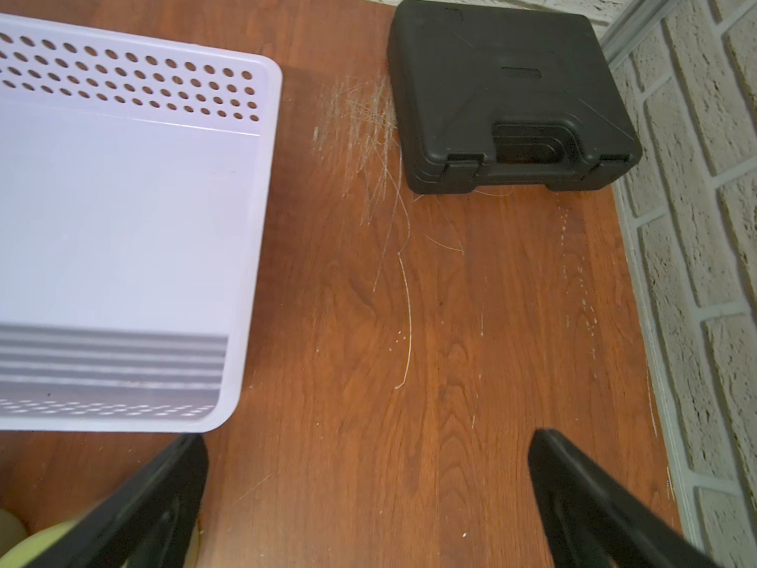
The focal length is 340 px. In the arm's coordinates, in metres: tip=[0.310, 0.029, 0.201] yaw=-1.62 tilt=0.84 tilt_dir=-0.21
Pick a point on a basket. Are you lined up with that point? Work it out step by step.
Basket: at (87, 145)
Going straight down, the gripper lands at: (329, 416)
Error right in the image ≈ -0.223 m
Error up in the image ≈ 0.207 m
Image right, in the arm's axes = (cos(yaw), sin(yaw)) = (cos(-1.62), sin(-1.62)) = (-0.049, -0.999)
Image up, in the arm's axes = (-sin(yaw), cos(yaw)) = (0.999, -0.049)
Move = error right × image right + error up × image up = -0.223 × (-0.049, -0.999) + 0.207 × (0.999, -0.049) = (0.218, 0.213) m
Target = tip + move = (0.310, 0.029) + (0.218, 0.213) = (0.528, 0.242) m
Distance to move = √(0.218² + 0.213²) = 0.305 m
Lined up (within 0.02 m)? 0.305 ≥ 0.02, so no
